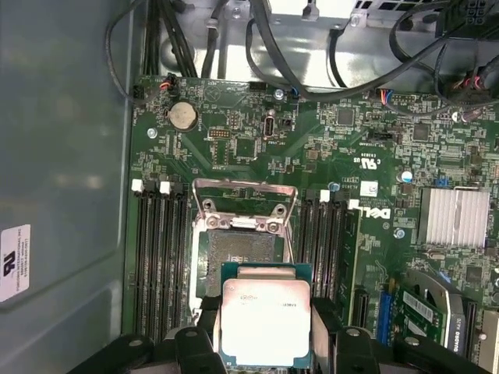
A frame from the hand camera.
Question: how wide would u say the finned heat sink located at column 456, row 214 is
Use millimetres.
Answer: Around 50mm across.

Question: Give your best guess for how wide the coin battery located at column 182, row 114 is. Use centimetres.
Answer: It's about 2.1cm across.

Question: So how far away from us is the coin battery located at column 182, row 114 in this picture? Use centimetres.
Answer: Maybe 23.4cm.

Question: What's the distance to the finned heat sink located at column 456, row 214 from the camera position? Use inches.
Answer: About 9.1in from the camera.

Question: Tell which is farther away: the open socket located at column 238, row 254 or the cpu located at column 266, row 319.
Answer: The farther one is the open socket.

